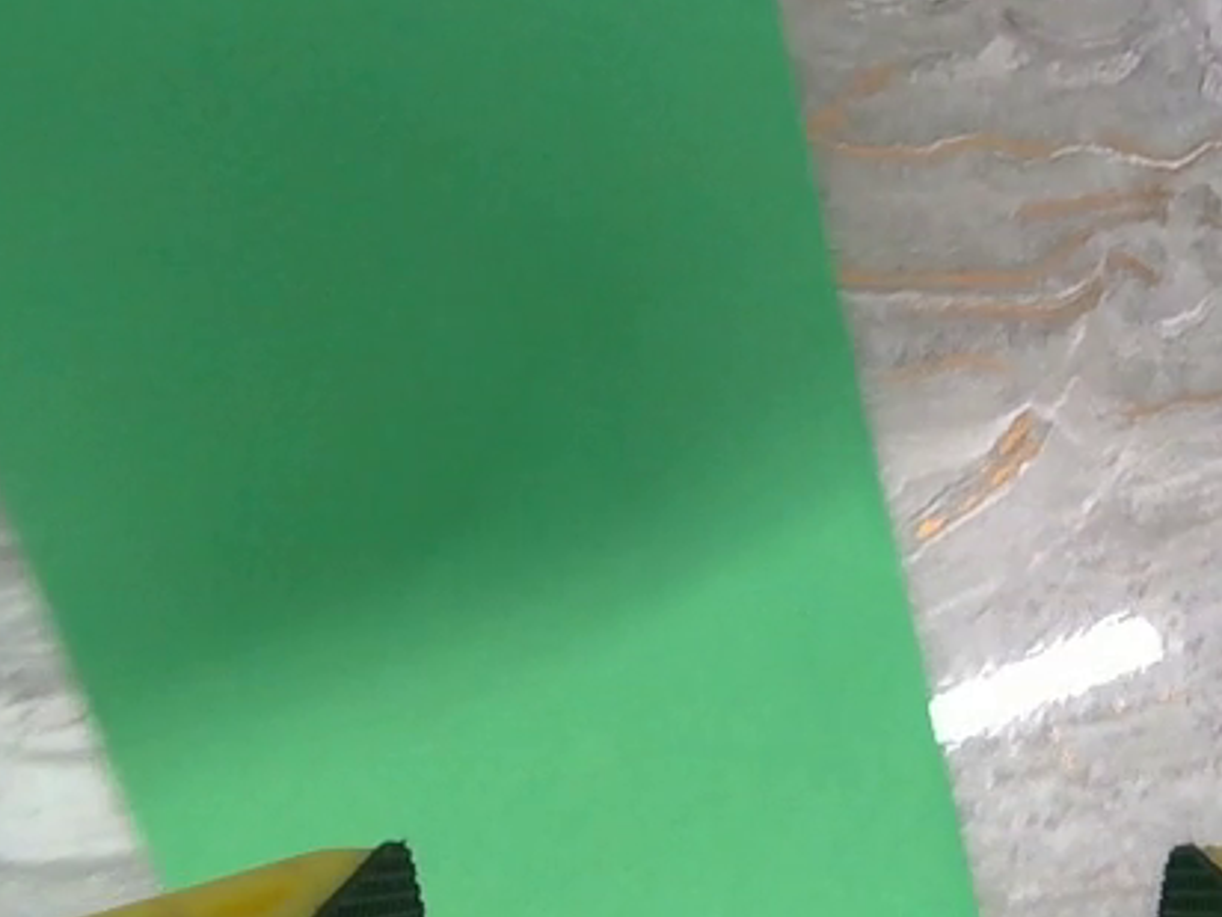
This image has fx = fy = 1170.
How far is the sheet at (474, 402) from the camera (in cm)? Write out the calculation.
Real size ≈ 10.6 cm
Opposite edges: (6, 509), (839, 319)
Size in pixels = √((839 − 6)² + (509 − 319)²) = 854 px
Depth = focal length × real size ÷ size in pixels = 1170 × 10.6 ÷ 854 = 14.5 cm
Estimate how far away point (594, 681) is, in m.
0.158
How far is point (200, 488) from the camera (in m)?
0.144
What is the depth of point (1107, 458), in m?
0.166
